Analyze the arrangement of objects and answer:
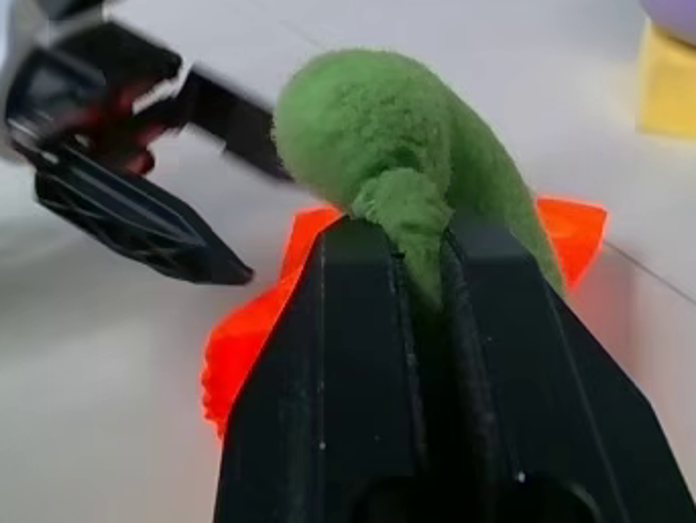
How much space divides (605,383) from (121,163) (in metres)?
0.256

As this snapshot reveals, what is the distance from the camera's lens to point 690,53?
18.46 inches

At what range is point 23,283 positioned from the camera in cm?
37.9

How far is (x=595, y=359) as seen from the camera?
0.223 ft

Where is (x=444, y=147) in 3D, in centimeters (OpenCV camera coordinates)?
(1.2, -1.4, 9.9)

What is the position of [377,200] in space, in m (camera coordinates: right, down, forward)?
(0.003, -0.007, 0.090)

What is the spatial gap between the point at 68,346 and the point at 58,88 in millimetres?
125

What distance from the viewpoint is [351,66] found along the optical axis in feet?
0.324

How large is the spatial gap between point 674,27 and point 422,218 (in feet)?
1.417

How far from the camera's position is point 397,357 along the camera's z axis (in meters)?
0.065

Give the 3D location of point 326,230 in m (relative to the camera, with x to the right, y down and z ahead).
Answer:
(-0.002, -0.003, 0.089)

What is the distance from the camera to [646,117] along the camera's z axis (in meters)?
0.493

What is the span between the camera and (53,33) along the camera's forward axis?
0.269 m

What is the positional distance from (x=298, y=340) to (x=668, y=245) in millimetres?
383

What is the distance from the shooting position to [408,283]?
82mm

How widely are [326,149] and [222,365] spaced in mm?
180

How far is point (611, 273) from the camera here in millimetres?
396

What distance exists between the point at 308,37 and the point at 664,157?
26.9 centimetres
